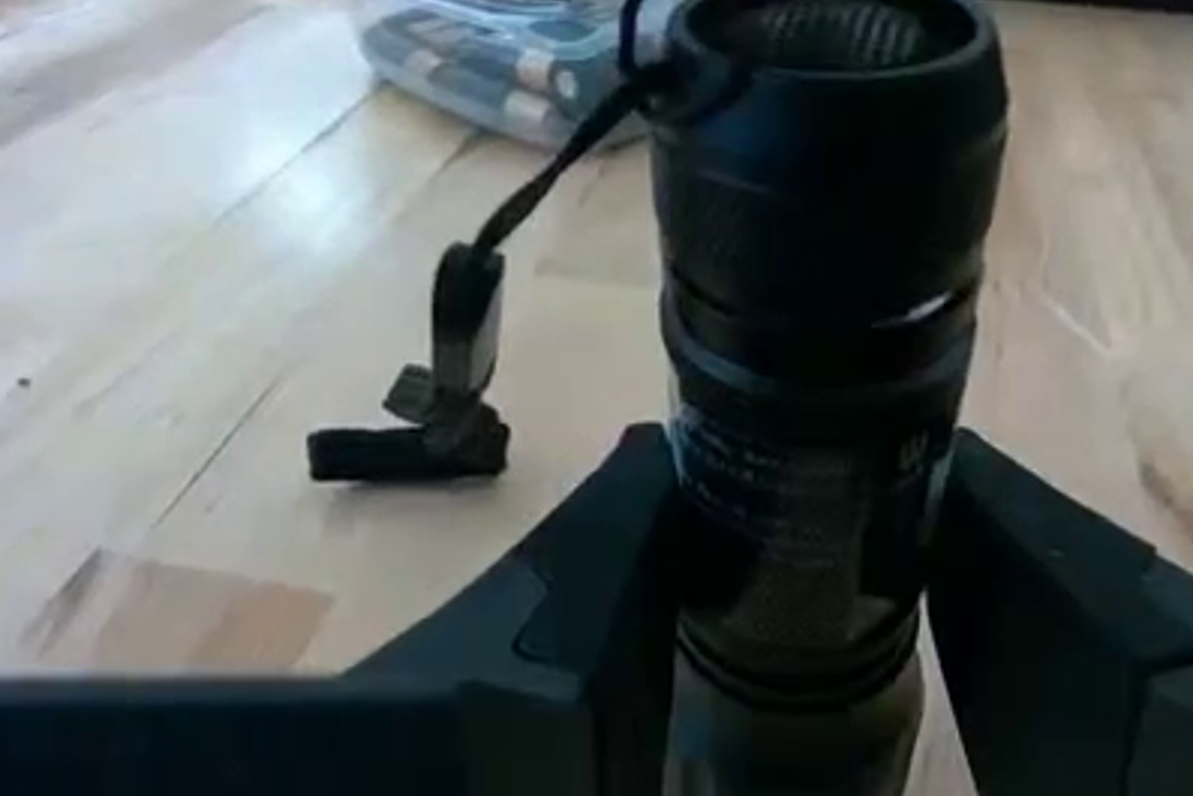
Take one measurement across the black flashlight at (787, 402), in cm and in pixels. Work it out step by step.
Actual size: about 2.4 cm
Endpoints: (674, 402), (960, 402)
Apparent size = 960 - 674 = 286 px
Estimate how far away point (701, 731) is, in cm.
9.8
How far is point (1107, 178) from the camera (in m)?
0.29
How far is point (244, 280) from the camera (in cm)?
24.2
